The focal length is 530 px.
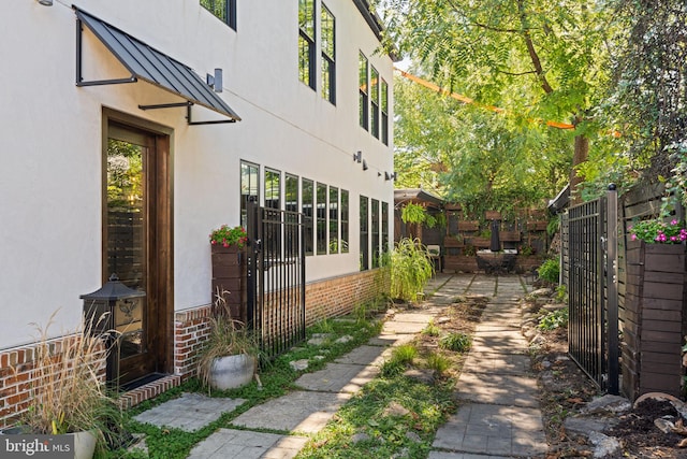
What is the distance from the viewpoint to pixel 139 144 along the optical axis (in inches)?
186

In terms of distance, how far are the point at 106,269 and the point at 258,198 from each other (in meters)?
2.81

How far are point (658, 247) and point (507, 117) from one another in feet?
21.9

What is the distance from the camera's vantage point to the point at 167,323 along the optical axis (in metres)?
4.94

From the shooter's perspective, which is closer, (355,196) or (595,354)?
(595,354)

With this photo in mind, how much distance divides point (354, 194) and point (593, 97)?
5.09 meters

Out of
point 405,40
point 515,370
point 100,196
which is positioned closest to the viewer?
point 100,196

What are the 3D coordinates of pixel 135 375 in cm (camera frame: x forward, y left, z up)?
(466, 182, -128)

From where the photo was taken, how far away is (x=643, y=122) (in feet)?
15.3

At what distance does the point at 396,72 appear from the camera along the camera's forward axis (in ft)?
78.7

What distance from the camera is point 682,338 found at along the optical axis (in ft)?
13.0

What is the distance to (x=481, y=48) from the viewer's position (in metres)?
8.37

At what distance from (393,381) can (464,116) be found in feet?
56.1

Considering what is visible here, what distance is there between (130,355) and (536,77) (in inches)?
332

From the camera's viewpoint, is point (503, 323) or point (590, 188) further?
point (503, 323)

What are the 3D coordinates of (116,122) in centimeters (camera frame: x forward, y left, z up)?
(438, 187, 89)

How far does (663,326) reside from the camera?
13.1 ft

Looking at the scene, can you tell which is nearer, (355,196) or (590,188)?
(590,188)

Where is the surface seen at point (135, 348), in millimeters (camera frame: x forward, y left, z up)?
(4652, 1821, -1045)

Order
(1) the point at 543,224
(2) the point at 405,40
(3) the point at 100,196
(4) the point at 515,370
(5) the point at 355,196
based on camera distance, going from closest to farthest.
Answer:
(3) the point at 100,196, (4) the point at 515,370, (2) the point at 405,40, (5) the point at 355,196, (1) the point at 543,224

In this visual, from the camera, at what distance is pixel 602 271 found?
4609 mm

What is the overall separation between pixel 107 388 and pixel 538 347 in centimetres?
525

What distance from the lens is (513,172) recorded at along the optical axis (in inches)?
742
